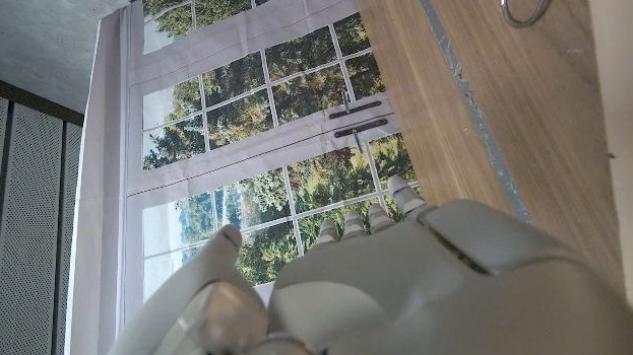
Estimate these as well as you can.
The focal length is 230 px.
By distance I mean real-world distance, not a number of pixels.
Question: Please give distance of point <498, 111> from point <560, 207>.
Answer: 8.7cm.

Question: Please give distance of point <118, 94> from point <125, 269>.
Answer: 50.7cm.

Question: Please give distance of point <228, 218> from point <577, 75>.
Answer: 57.1cm.

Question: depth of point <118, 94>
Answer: 70.8cm.

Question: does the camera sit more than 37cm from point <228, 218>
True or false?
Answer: True.

